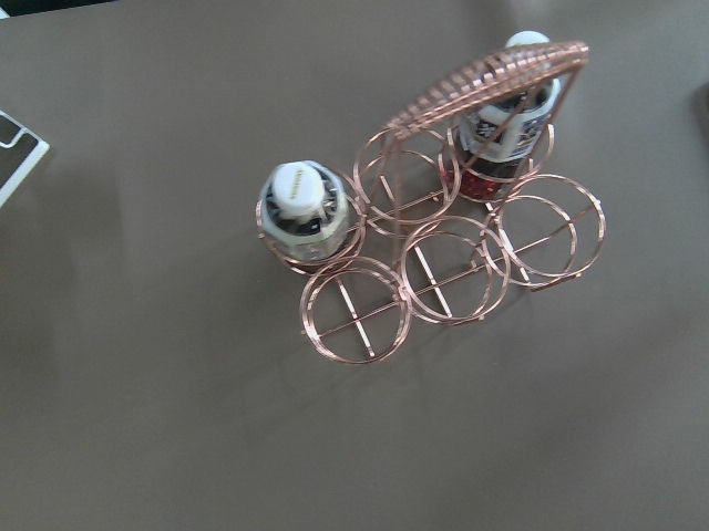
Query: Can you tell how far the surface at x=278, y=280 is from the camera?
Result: ~0.528 metres
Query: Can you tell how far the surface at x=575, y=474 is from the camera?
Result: ~0.495 metres
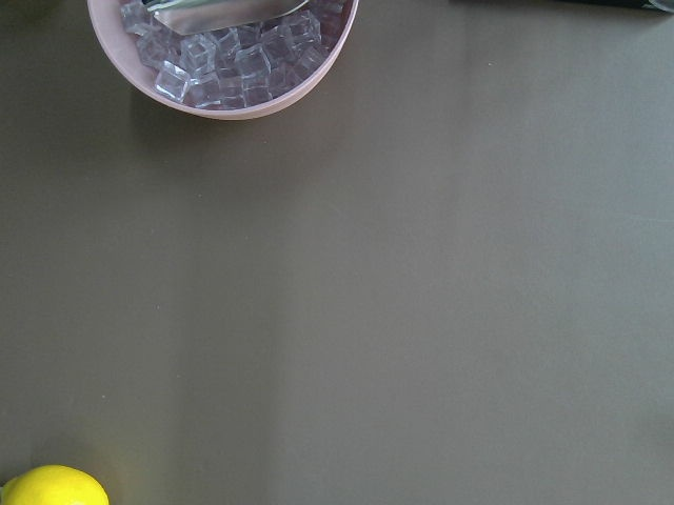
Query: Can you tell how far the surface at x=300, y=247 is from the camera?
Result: ~0.442 metres
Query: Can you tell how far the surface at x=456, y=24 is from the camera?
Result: ~0.442 metres
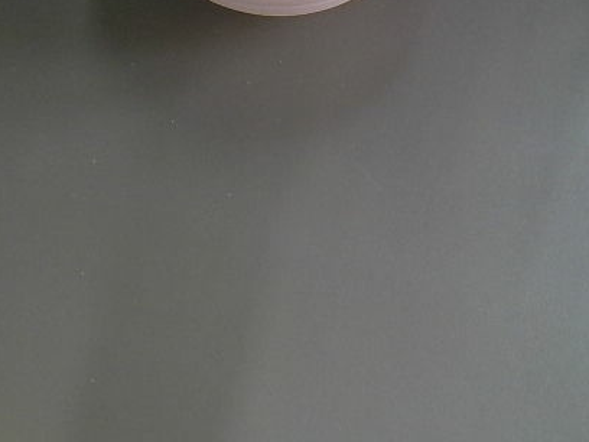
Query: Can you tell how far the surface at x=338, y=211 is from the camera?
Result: ~0.408 metres
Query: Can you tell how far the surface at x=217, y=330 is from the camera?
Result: ~0.403 metres
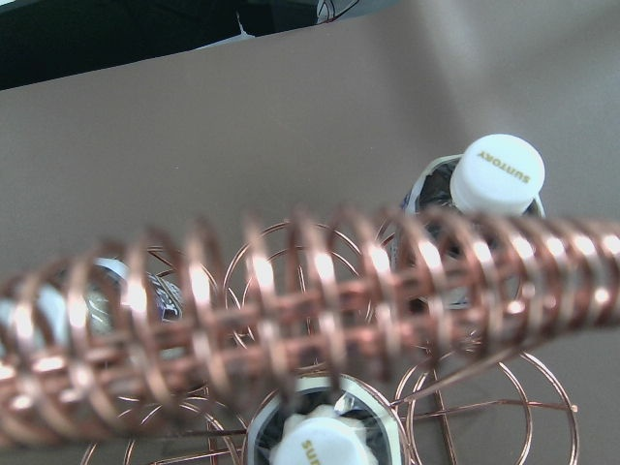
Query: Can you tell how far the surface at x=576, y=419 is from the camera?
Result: ~0.335 metres
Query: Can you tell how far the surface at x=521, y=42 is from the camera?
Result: ~0.440 metres
